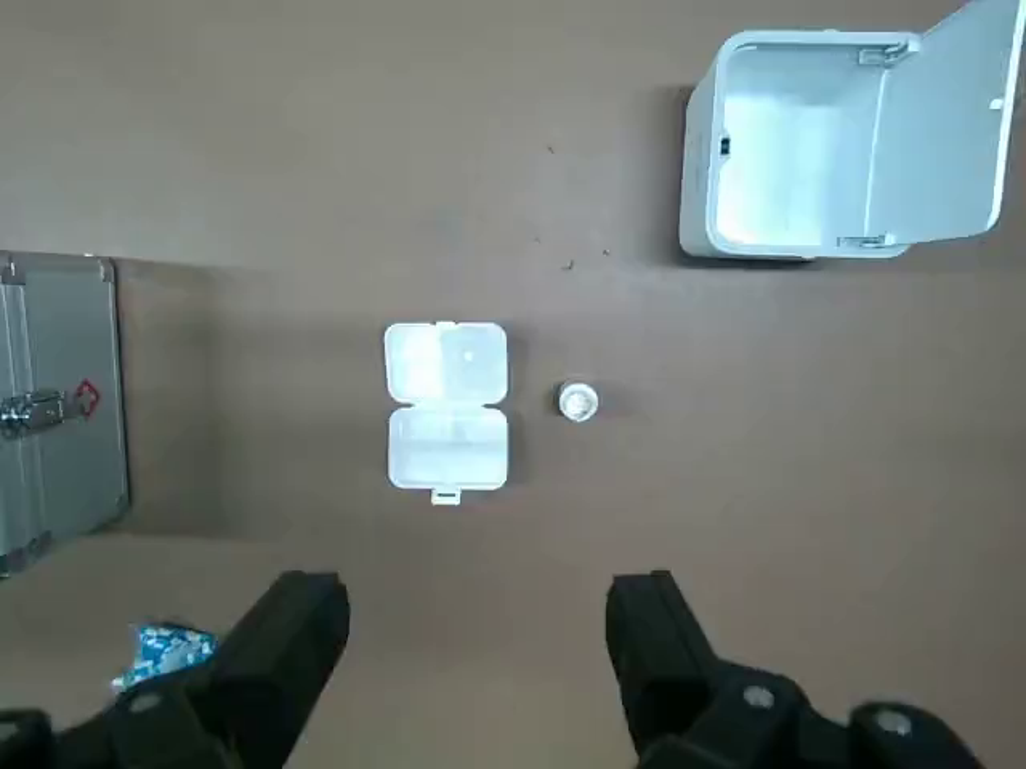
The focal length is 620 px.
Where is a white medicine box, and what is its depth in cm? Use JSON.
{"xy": [836, 143], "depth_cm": 51.9}
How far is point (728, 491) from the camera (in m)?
0.590
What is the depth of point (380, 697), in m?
0.642
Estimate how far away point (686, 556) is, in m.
0.603
